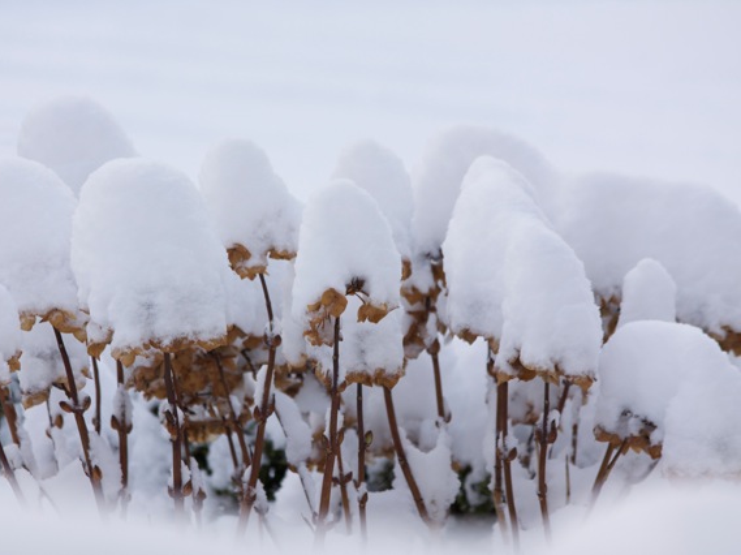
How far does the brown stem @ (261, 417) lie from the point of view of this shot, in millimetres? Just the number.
1347
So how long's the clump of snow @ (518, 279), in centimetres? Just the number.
24.4
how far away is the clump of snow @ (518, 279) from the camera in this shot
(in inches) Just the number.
46.9
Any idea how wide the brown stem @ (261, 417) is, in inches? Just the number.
0.4
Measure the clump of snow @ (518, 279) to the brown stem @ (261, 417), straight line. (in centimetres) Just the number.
34.8
